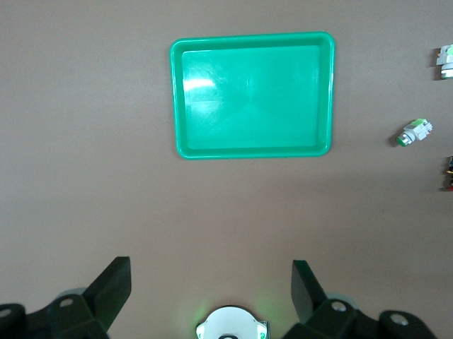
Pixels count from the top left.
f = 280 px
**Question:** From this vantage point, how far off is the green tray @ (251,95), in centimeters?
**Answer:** About 59.6 centimeters.

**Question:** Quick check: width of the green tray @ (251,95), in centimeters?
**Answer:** About 33.9 centimeters.

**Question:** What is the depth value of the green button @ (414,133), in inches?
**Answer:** About 22.4 inches.

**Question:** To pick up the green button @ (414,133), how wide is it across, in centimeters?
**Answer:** About 4.1 centimeters.

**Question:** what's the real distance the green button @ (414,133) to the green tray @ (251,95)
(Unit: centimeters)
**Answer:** About 35.0 centimeters.

